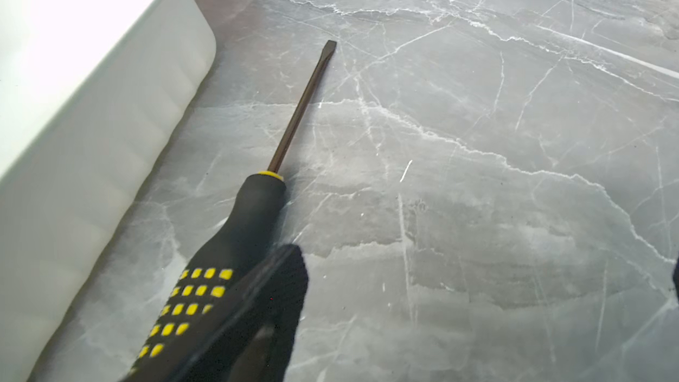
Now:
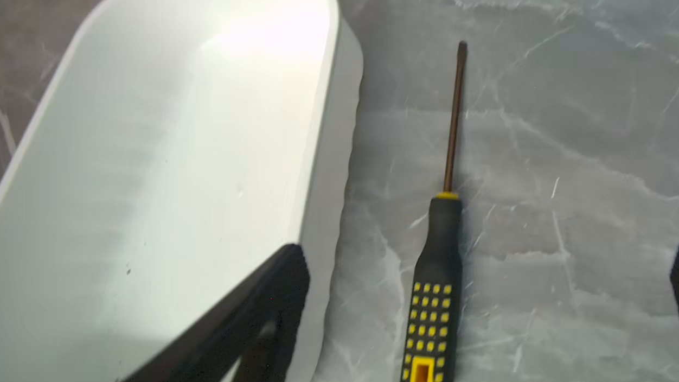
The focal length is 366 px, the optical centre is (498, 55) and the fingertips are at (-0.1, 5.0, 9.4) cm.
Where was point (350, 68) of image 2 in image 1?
[188, 47]
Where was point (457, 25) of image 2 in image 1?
[330, 28]
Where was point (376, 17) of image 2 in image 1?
[247, 24]
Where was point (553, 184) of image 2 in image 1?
[405, 167]
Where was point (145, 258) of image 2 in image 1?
out of view
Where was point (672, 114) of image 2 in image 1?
[540, 94]
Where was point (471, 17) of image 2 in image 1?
[346, 21]
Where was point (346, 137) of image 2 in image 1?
[162, 118]
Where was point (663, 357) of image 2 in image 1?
[516, 363]
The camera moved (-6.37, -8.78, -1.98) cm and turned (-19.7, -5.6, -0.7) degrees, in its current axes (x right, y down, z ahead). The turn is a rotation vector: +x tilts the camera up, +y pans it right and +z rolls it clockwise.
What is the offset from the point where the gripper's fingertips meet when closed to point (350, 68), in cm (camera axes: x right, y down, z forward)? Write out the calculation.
In image 1: (188, 47)
Lens distortion: small
Without the rotation = (188, 47) rotated by (19.7, 5.6, 0.7) degrees = (228, -83)
Parallax in y = -83 − 68 = -151 px
Pixels from centre = -83 − 55 = -138 px
Depth = (focal length × move down − pixels from centre × move ahead) / parallax = (366 × (-8.78) − (-138) × (-1.98)) / (-151) = (-3213.48 − 273.24) / (-151) = -3486.72 / (-151) = 23.1 cm
Right of the camera = (x − centre x) × depth / focal length = (350 − 498) × 23.1 / 366 = -9.3 cm
Down from the camera = (y − centre y) × depth / focal length = (68 − 55) × 23.1 / 366 = 0.8 cm
Offset = (right, down, depth) − fingertips = (-9.3, 0.8, 23.1) − (-0.1, 5.0, 9.4) = (-9.2, -4.2, 13.7) cm
Would closing now pinch that exact spot? no
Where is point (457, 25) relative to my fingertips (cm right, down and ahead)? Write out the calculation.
In image 1: (330, 28)
Lens distortion: small
Without the rotation = (330, 28) rotated by (19.7, 5.6, 0.7) degrees = (360, -105)
Parallax in y = -105 − 25 = -130 px
Pixels from centre = -105 − 55 = -160 px
Depth = (focal length × move down − pixels from centre × move ahead) / parallax = (366 × (-8.78) − (-160) × (-1.98)) / (-130) = (-3213.48 − 316.8) / (-130) = -3530.28 / (-130) = 27.2 cm
Right of the camera ≈ -3.1 cm
Down from the camera ≈ -2.0 cm
Offset = (right, down, depth) − fingertips = (-3.1, -2.0, 27.2) − (-0.1, 5.0, 9.4) = (-3.0, -7.0, 17.8) cm
Would closing now pinch that exact spot? no
